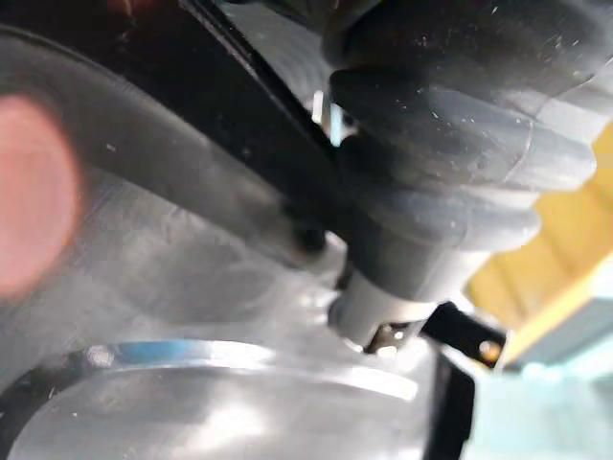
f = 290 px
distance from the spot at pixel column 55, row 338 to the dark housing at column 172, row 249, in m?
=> 0.045 meters
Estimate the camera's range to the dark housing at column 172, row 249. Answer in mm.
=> 97 millimeters
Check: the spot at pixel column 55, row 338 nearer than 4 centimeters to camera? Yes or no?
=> no
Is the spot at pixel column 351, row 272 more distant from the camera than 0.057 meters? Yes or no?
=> yes
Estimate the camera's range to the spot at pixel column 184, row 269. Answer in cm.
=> 10.0 centimeters
